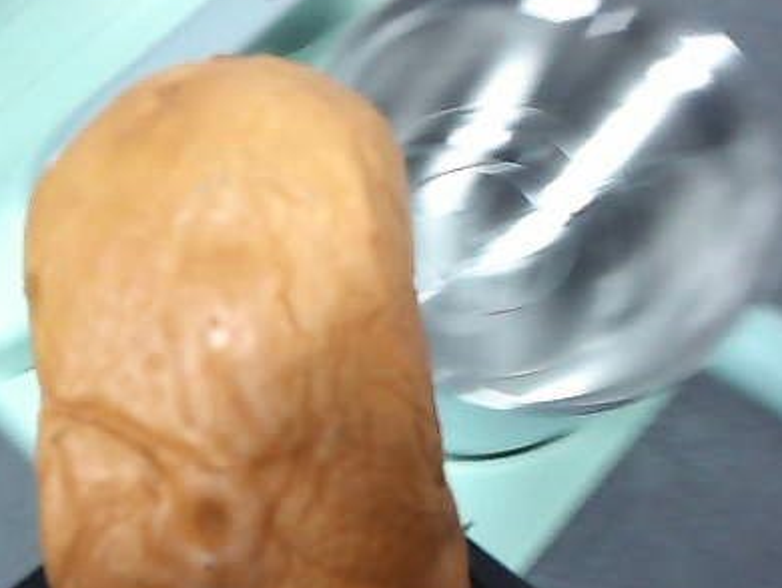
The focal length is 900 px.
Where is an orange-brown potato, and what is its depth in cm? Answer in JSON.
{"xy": [239, 412], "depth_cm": 9.3}
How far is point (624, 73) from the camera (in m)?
0.310
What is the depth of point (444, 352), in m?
0.286
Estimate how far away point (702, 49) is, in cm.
29.3
